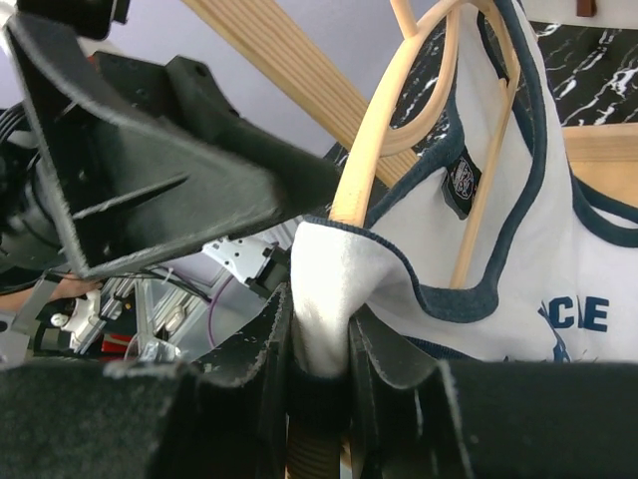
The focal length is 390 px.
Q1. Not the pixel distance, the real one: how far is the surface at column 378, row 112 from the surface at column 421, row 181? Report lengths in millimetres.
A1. My estimate is 61 mm.

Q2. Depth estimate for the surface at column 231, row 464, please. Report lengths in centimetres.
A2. It's 6.1 cm away.

